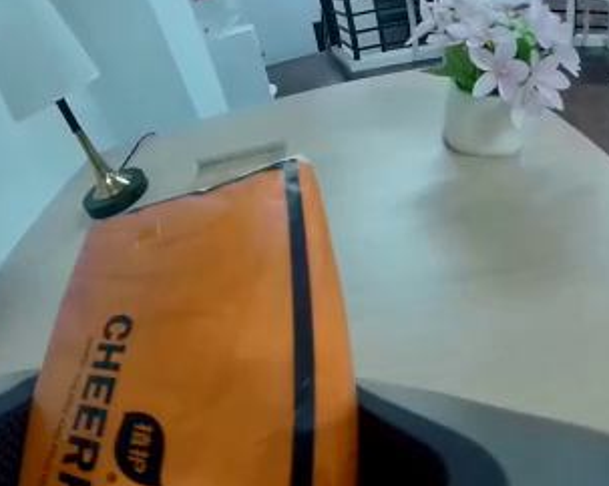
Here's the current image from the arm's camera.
Taking pixel (282, 286) as the reference, how far behind it is pixel (457, 330) in depth? Answer in cm. Just the number.
Answer:
15.8
Taking the tissue pack @ (181, 462) as the reference, how far behind it is pixel (1, 15) in depth? Answer in cm. Just the number.
Answer:
13.6
Taking pixel (47, 145) as the reference, how far behind it is pixel (316, 37) in depth? Answer in cm. Just the number.
Answer:
404.2
Taking pixel (1, 141) as the reference, how far behind it is pixel (246, 59) in depth? Answer in cm. Just the number.
Answer:
100.2
Distance, pixel (457, 330) to the tissue pack @ (181, 462)? Answer in cm. Just the number.
Answer:
23.5
